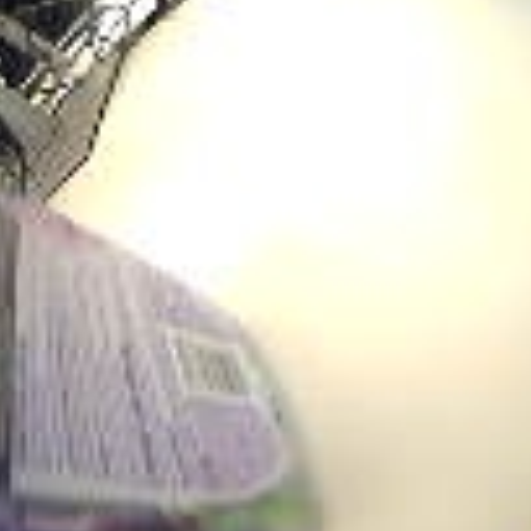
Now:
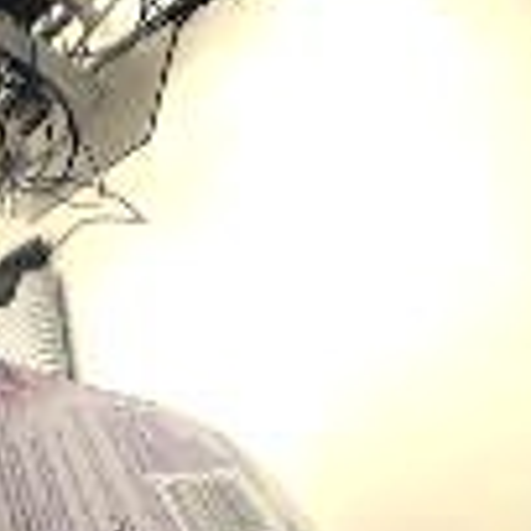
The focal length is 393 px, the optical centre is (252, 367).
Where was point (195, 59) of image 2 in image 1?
[136, 80]
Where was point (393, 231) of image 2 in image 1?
[289, 184]
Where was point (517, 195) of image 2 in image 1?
[429, 110]
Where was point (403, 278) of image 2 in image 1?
[299, 230]
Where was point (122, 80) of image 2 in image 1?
[72, 114]
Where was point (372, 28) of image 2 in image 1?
[283, 9]
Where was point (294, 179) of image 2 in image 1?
[198, 162]
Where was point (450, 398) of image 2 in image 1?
[359, 363]
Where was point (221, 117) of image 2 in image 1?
[146, 124]
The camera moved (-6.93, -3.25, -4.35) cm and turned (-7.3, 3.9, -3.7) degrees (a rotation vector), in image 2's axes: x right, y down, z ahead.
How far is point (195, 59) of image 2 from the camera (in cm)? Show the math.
Same point in image 1: (136, 80)
Lens distortion: too large to triangulate
Depth ≈ 34.8 cm
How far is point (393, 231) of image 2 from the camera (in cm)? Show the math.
Same point in image 1: (289, 184)
Lens distortion: too large to triangulate
Depth ≈ 21.4 cm
